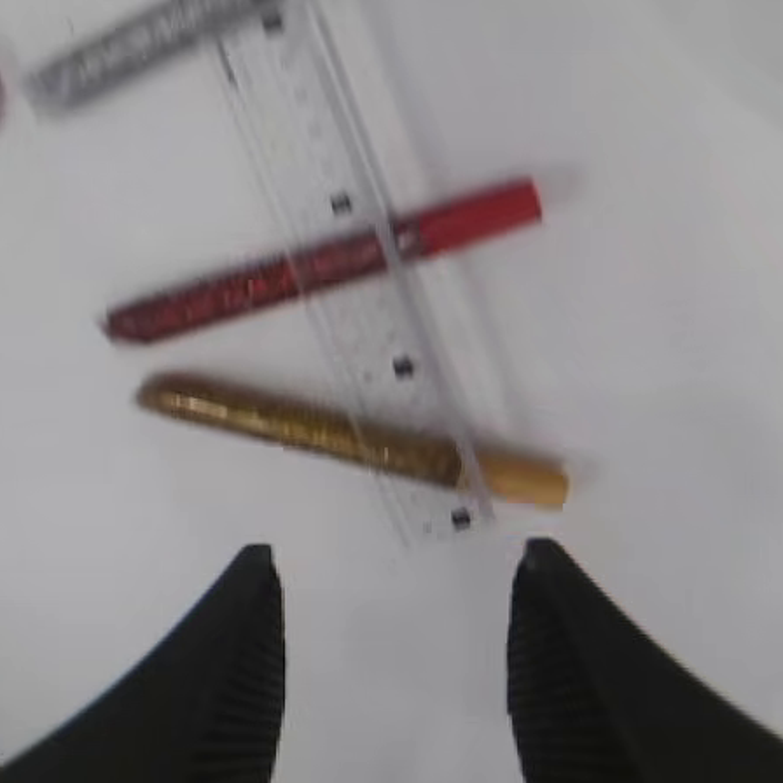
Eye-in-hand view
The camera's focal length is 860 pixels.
**How far must the end effector travel sideways and vertically to aim directly at the red glue pen at (327, 263), in inches?**
Left 0.6 inches, up 0.2 inches

**How far must I translate sideways so my jaws align with the gold glue pen at (345, 436), in inches?**
Left 0.4 inches

**Along the line the hand is pointing, how far ahead of the fingertips does the red glue pen at (327, 263) lie?
A. 7.7 inches
B. 5.3 inches**
B.

**how far forward along the gripper's axis is the gold glue pen at (345, 436) relative to the finger tips
A. 10.0 inches
B. 2.4 inches
C. 4.9 inches**
C.

